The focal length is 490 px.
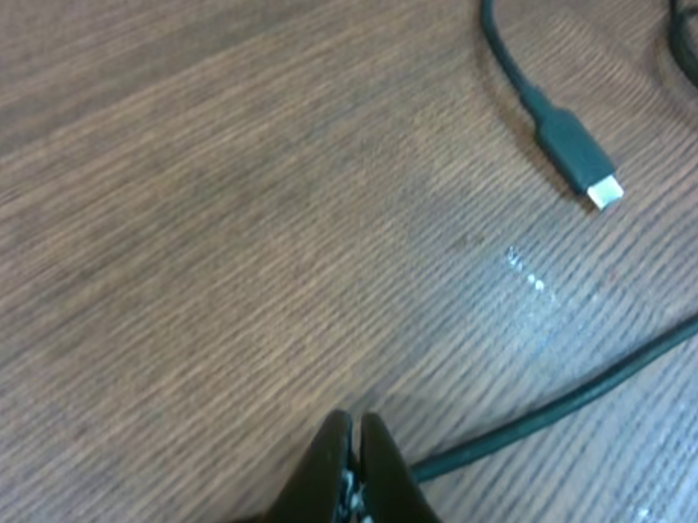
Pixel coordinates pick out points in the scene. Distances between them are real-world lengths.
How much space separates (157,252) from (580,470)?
0.327ft

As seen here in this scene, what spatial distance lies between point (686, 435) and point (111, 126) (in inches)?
5.84

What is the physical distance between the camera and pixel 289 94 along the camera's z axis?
12.7 cm

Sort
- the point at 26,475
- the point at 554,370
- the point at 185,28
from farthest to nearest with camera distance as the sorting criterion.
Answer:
the point at 185,28 > the point at 554,370 > the point at 26,475

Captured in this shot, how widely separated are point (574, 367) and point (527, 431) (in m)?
0.020

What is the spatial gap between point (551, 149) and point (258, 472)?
0.353 feet

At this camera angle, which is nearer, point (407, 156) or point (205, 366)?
point (205, 366)

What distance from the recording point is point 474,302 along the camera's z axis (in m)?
0.112

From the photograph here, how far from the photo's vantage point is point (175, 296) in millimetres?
102

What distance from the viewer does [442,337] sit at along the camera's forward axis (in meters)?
0.107

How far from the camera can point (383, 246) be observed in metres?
0.114

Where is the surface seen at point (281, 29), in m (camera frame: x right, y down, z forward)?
(-0.018, -0.064, 0.135)

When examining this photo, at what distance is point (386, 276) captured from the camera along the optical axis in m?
0.111

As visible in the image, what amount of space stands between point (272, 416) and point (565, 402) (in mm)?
62

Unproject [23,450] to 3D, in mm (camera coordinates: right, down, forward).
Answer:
(-57, 33, 87)

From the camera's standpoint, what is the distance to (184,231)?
4.24 inches

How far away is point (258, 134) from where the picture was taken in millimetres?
121

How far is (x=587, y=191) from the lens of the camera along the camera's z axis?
12.8 centimetres

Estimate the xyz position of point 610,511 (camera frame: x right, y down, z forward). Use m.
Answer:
(0.053, 0.051, 0.098)

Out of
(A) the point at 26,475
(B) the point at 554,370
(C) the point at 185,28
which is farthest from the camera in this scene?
(C) the point at 185,28

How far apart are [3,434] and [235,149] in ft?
0.241

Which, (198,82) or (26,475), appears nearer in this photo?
(26,475)
